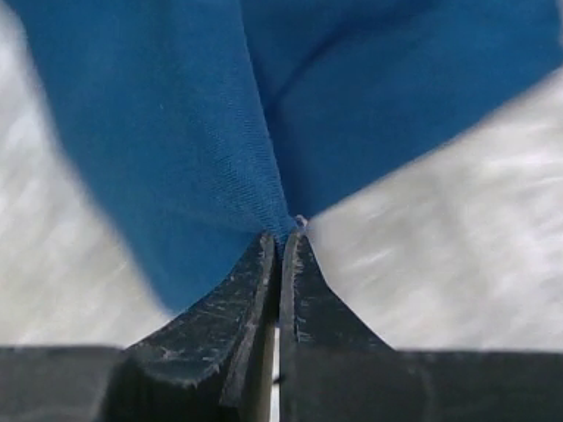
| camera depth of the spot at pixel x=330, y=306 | 9.7 centimeters. |
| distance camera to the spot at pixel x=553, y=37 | 28.3 centimeters. |
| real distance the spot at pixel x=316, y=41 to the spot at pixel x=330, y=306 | 22.0 centimeters. |
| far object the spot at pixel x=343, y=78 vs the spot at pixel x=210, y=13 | The spot at pixel x=343, y=78. |
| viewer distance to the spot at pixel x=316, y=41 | 29.1 centimeters. |
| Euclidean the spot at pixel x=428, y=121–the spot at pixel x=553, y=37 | 7.6 centimeters. |
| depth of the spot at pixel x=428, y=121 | 29.1 centimeters. |
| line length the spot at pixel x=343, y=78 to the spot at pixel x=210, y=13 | 9.1 centimeters. |
